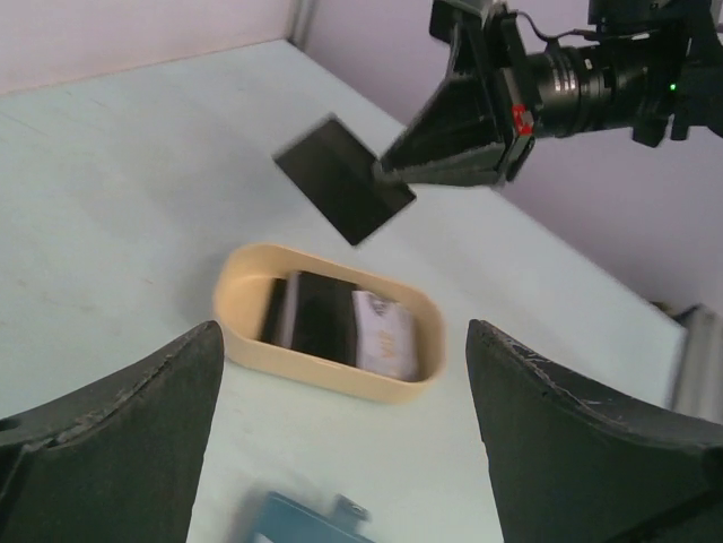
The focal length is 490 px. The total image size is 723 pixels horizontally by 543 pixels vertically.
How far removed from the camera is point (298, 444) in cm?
35.0

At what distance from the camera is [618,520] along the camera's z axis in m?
0.067

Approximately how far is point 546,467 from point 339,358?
0.290 metres

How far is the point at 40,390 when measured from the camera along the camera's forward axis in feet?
1.027

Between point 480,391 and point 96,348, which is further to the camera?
point 96,348

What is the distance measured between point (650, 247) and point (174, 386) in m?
0.700

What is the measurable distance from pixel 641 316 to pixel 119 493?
2.106 ft

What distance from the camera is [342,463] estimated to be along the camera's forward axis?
352mm

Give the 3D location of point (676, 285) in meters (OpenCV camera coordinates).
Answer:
(0.425, 0.019, 0.661)

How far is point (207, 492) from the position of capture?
1.013ft

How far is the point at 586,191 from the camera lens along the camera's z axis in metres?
0.667

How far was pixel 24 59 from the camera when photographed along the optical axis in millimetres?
482

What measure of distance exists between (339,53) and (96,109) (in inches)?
15.85

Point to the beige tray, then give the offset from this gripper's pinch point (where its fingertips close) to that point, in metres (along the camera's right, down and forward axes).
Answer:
(241,283), offset (-0.097, -0.008, 0.261)

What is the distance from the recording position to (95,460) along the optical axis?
73mm

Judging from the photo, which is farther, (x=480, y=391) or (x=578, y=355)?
(x=578, y=355)

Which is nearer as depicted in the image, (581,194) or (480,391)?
(480,391)

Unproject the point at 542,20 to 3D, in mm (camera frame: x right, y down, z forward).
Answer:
(222, -307, 598)
